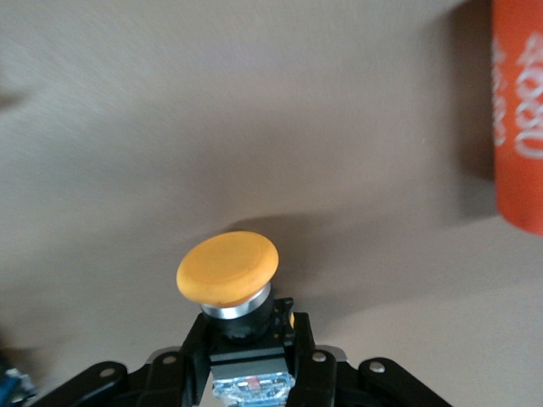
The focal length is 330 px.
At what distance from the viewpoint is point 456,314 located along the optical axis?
168mm

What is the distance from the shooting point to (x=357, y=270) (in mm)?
157

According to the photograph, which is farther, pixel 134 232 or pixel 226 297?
pixel 134 232

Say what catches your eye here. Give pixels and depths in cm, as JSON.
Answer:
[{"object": "brown table", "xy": [254, 109], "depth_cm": 12.5}, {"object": "yellow-capped button", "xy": [230, 281], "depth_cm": 12.2}, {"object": "orange cylinder", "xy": [518, 119], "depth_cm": 10.3}]

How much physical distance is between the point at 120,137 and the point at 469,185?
145mm

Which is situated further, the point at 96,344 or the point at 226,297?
the point at 96,344

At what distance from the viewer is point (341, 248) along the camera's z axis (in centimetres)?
15.2

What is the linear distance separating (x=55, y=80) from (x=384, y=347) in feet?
0.647

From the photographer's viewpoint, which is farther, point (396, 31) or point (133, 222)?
point (133, 222)

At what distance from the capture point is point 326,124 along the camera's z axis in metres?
0.127

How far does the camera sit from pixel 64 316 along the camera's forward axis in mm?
173

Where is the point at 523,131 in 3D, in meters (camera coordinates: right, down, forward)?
(0.079, -0.024, 0.103)

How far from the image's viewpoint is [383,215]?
0.144 meters

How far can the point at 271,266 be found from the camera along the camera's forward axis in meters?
0.130

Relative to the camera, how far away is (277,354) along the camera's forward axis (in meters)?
0.130

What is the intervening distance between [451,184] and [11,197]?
0.622 feet

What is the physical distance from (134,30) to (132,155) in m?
0.046

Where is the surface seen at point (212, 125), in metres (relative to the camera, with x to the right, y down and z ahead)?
(-0.024, -0.032, 0.128)
